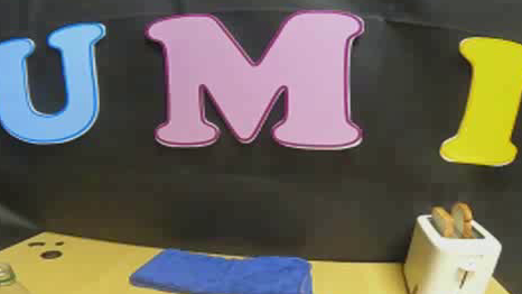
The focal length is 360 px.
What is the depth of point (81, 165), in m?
0.794
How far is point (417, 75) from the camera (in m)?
0.569
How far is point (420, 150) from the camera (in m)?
0.614
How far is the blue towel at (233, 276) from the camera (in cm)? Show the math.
True size ~ 36.5 cm
Edge pixels: (138, 270), (312, 282)
Size in the image = sqrt((312 - 138)**2 + (282 - 270)**2) = 174 px
Depth = focal length * true size / size in the image = 360 * 36.5 / 174 = 75.5 cm
